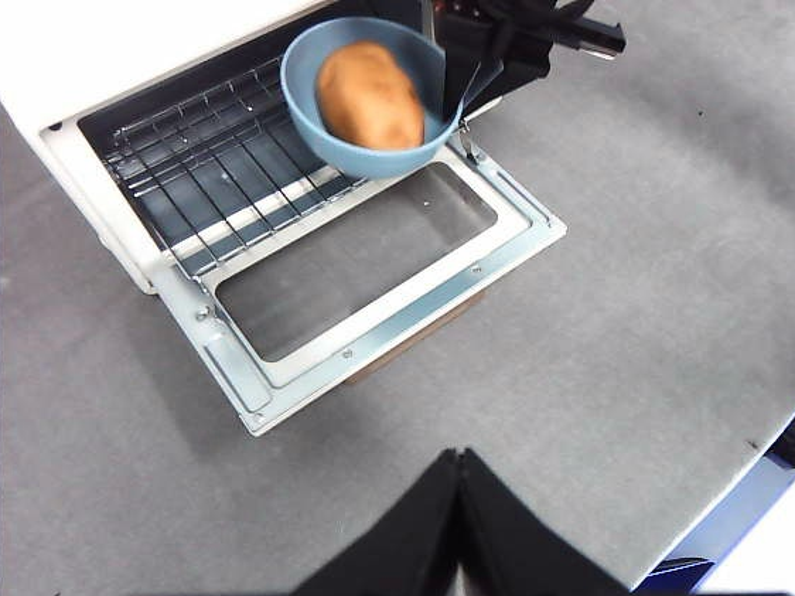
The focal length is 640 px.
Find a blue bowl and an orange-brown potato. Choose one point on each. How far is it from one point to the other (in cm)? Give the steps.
Blue bowl: at (420, 57), depth: about 48.6 cm
Orange-brown potato: at (369, 105), depth: about 45.0 cm
Gap across the image: about 6.0 cm
Depth gap = 48.6 - 45.0 = 3.6 cm
Total distance = sqrt(gap across the image^2 + depth gap^2) = sqrt(6.0^2 + 3.6^2) = 7.0 cm
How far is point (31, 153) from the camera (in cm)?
60.3
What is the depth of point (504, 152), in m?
0.620
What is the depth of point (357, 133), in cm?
45.7
